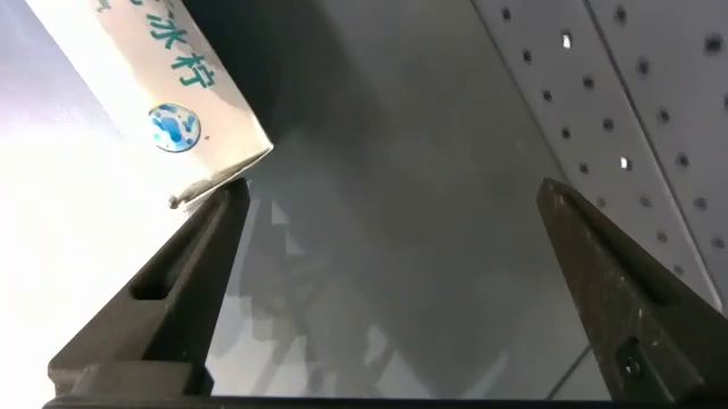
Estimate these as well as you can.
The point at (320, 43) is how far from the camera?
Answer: 178 mm.
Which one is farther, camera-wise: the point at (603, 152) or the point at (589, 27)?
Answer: The point at (603, 152) lies farther out.
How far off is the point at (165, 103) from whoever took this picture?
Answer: Estimated at 106 mm.
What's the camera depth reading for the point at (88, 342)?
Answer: The camera is 68 mm from the point at (88, 342).
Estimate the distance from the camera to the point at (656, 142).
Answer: 175 mm, roughly.
